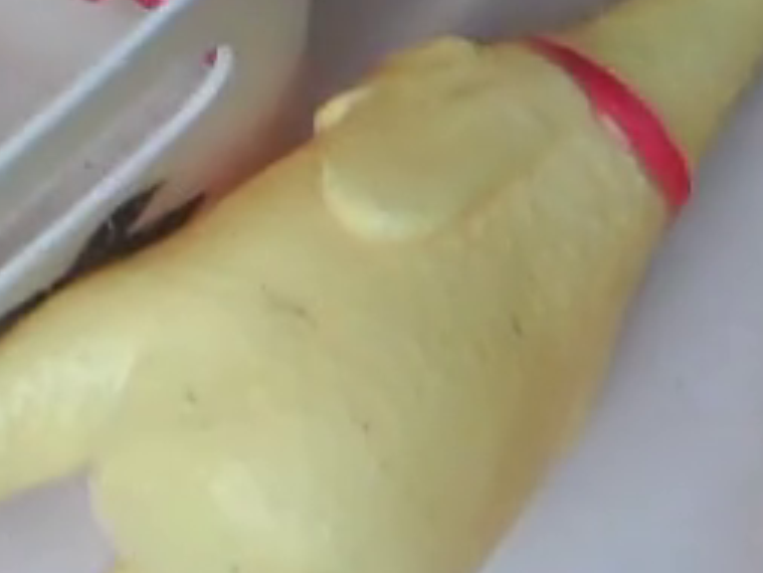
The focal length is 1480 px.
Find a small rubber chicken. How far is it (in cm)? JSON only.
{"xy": [312, 399], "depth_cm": 24.2}
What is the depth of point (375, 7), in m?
0.338
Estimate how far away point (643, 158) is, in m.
0.271
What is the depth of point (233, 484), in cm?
24.4
